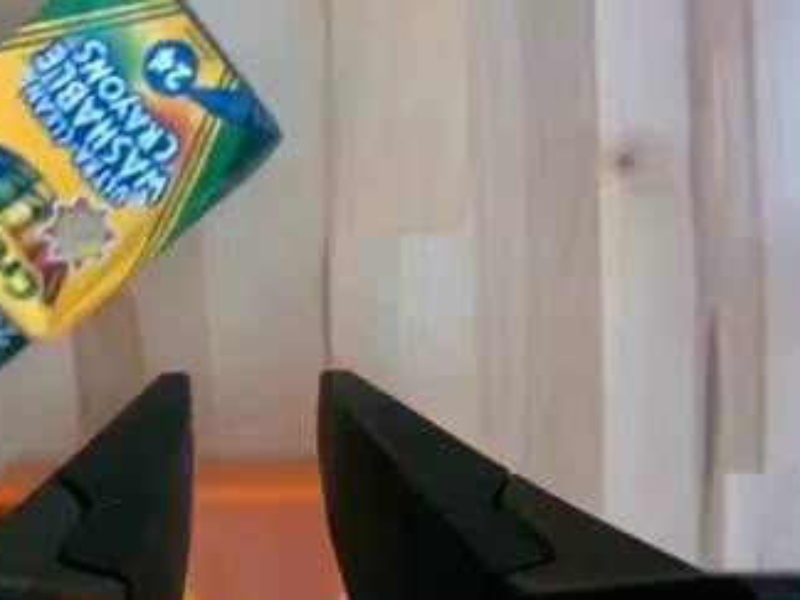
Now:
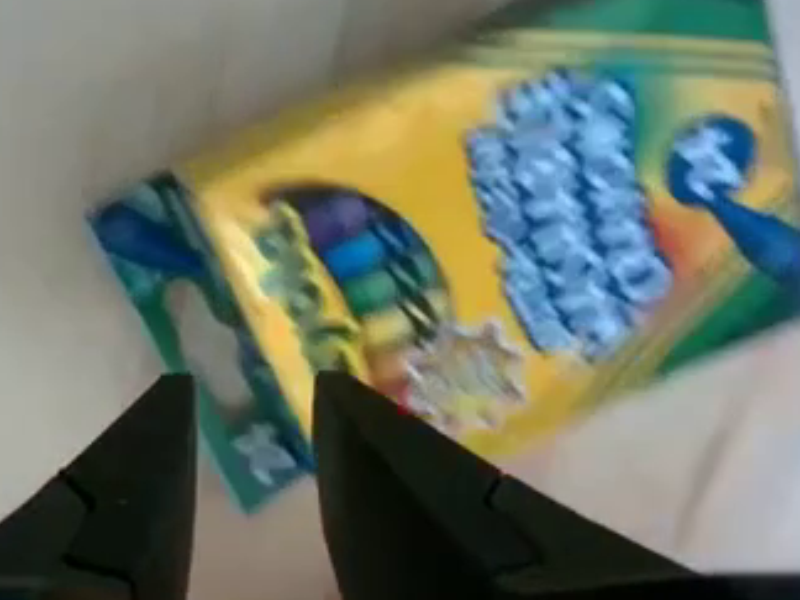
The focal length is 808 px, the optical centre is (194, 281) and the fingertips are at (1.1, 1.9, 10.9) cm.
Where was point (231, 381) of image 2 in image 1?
out of view
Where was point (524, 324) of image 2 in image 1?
[102, 192]
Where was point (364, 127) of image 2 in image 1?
out of view
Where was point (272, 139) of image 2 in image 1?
out of view
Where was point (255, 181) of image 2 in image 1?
out of view
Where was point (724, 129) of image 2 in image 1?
[171, 47]
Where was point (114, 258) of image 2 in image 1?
out of view
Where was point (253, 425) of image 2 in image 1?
out of view
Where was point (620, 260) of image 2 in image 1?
[145, 138]
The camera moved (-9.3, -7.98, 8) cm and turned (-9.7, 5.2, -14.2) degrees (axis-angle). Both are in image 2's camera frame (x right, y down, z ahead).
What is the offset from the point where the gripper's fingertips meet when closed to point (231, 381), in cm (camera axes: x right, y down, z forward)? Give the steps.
In image 1: out of view, so can't triangulate
Estimated depth ≈ 15.7 cm
Right of the camera = (x − centre x) × depth / focal length = (231 − 194) × 15.7 / 808 = 0.7 cm
Down from the camera = (y − centre y) × depth / focal length = (381 − 281) × 15.7 / 808 = 1.9 cm
From the fingertips = (right, down, depth) − fingertips = (0.7, 1.9, 15.7) − (1.1, 1.9, 10.9) = (-0.4, 0.0, 4.8) cm
Between the fingers? no
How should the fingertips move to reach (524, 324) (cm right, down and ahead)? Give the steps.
In image 1: (102, 192)
Lens distortion: small
Without the rotation = (102, 192) rotated by (9.7, -5.2, 14.2) degrees = (66, 18)
Disparity in x = 66 − 524 = -458 px
Pixels from centre = 66 − 194 = -128 px
Depth = (focal length × move right − pixels from centre × move ahead) / disparity = (808 × (-9.3) − (-128) × 8) / (-458) = (-7514.4 − (-1024)) / (-458) = -6490.4 / (-458) = 14.2 cm
Right of the camera = (x − centre x) × depth / focal length = (524 − 194) × 14.2 / 808 = 5.8 cm
Down from the camera = (y − centre y) × depth / focal length = (324 − 281) × 14.2 / 808 = 0.8 cm
From the fingertips = (right, down, depth) − fingertips = (5.8, 0.8, 14.2) − (1.1, 1.9, 10.9) = (4.7, -1.1, 3.3) cm
Between the fingers? no
